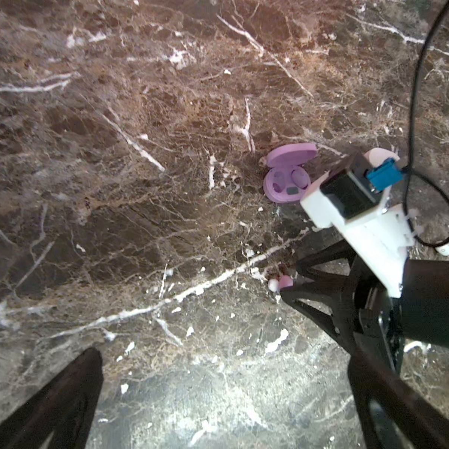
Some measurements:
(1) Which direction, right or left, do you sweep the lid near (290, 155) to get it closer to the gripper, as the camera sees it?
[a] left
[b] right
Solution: [a] left
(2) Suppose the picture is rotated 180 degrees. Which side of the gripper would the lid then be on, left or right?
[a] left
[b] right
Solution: [a] left
